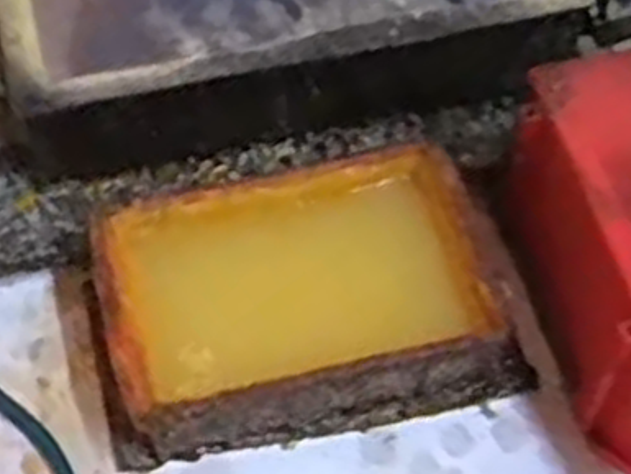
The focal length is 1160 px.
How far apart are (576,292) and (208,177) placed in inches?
9.53

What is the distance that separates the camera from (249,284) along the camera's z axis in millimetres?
783

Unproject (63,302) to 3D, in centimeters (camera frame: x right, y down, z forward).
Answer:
(-14.6, 3.8, 68.4)

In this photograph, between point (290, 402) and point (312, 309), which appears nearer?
point (290, 402)

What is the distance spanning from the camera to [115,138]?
2.276 ft

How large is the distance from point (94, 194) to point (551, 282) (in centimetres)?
28.0

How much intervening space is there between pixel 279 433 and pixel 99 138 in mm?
201

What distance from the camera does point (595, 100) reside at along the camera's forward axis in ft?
2.022

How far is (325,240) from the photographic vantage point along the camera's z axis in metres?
0.760

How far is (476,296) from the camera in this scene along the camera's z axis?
0.619 m

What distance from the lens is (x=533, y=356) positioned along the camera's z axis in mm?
660

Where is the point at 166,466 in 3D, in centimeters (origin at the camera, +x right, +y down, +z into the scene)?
(-8.0, 12.3, 62.4)

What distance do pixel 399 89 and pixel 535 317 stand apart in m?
0.192

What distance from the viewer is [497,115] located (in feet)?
2.496

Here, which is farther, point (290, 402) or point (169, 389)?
point (169, 389)

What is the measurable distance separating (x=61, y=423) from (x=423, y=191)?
0.238 m

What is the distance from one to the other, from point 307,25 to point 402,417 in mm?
237

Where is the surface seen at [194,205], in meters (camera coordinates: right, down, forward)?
(-0.066, -0.017, 0.646)

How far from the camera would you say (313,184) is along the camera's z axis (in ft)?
2.145

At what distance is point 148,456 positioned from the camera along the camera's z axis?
2.052 ft
